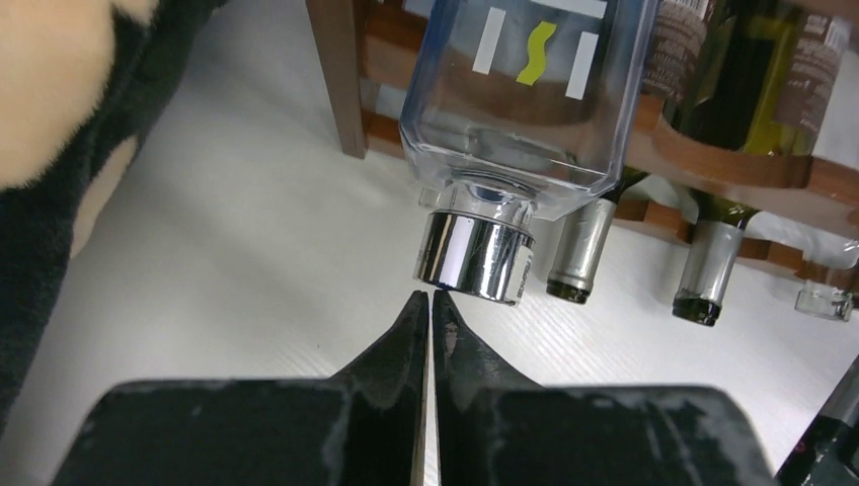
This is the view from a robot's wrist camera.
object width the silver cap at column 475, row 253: 0.021 m
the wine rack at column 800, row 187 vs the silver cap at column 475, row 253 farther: the wine rack
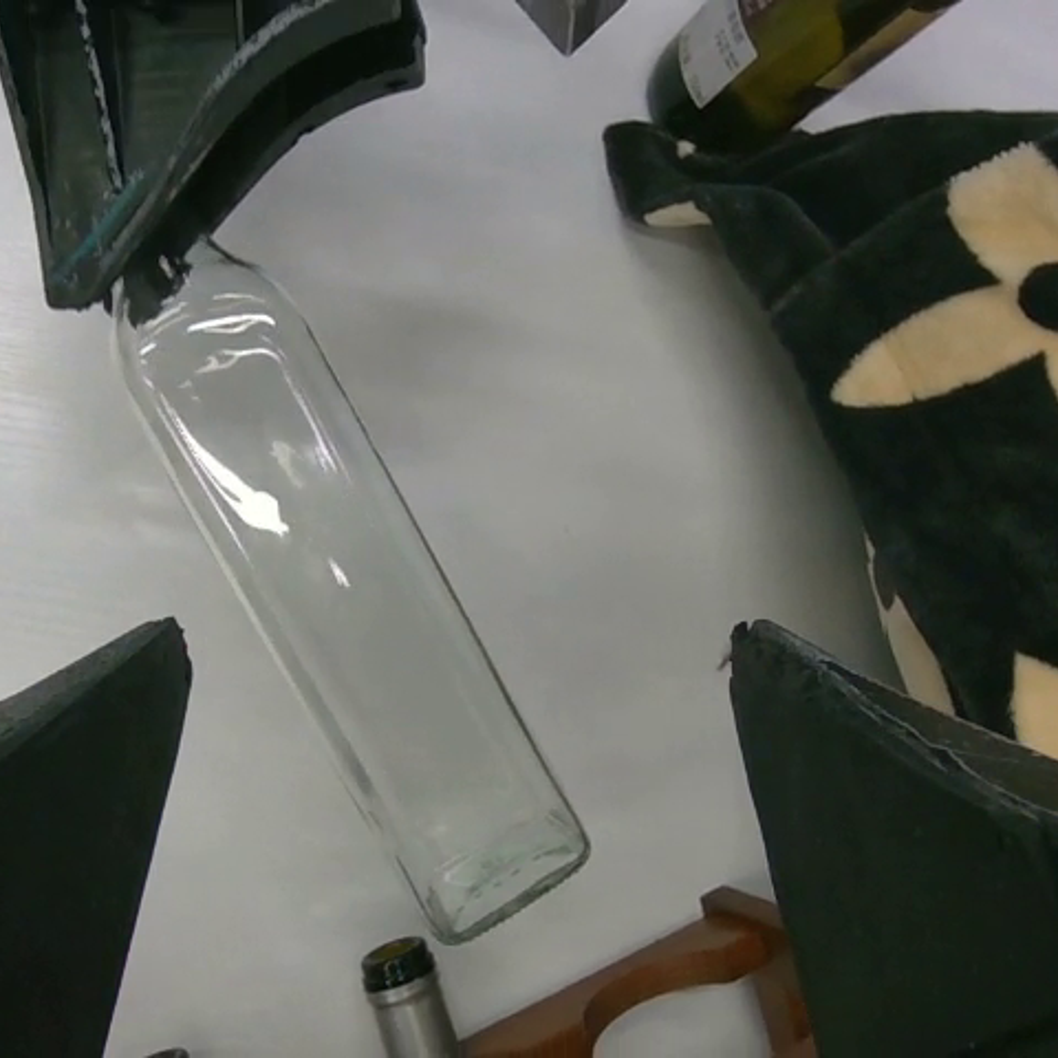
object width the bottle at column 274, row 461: 0.049 m
